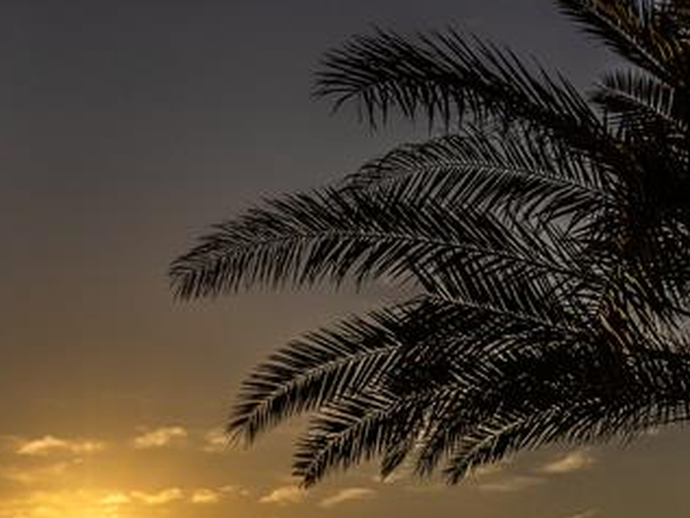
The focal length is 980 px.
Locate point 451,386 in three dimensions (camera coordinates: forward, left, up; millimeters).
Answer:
(10208, -1042, -1305)

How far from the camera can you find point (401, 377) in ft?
33.5

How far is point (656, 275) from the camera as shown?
25.9 ft

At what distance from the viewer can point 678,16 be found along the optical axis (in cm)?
866

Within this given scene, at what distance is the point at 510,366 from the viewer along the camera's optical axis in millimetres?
9565

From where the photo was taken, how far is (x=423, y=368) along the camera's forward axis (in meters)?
10.0

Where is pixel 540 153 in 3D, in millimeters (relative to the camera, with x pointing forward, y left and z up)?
(9236, -1721, 946)

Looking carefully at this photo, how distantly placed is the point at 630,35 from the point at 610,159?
5.63 feet

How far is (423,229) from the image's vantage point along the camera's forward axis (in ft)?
31.2

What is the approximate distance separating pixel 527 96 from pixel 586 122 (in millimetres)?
556

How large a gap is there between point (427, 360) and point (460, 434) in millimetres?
1053

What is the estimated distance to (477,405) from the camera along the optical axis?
9.78m

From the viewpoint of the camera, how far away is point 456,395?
1014cm

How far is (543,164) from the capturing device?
30.4 ft

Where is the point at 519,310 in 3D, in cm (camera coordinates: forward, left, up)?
(948, -158, -49)

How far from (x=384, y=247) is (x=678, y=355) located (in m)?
2.78

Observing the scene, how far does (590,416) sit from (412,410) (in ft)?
5.97
